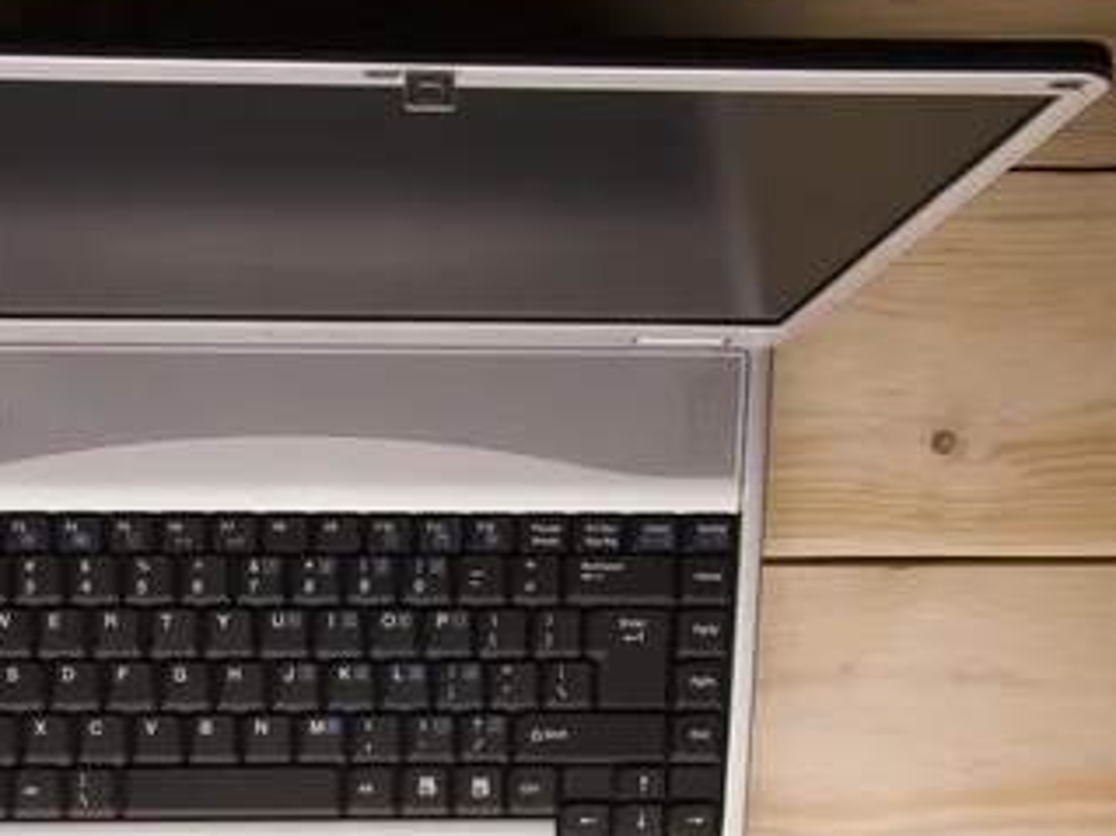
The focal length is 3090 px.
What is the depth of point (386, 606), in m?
0.946
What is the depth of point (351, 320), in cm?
93.4
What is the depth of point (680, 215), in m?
0.871
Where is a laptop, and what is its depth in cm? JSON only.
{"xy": [313, 519], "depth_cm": 94.3}
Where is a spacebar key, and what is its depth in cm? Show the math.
Pixel: (232, 792)
Endpoints: (131, 792), (334, 792)
Size in pixels = 334 - 131 = 203 px
Physical size ≈ 6.2 cm
Distance from the camera = focal length * physical size / size in pixels = 3090 * 6.2 / 203 = 94.4 cm
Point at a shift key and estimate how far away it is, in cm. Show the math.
Pixel: (589, 736)
Endpoints: (512, 739), (662, 736)
Size in pixels = sqrt((662 - 512)^2 + (739 - 736)^2) = 150 px
Physical size ≈ 4.6 cm
Distance from the camera = focal length * physical size / size in pixels = 3090 * 4.6 / 150 = 94.8 cm
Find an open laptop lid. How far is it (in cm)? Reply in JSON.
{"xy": [365, 180], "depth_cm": 84.8}
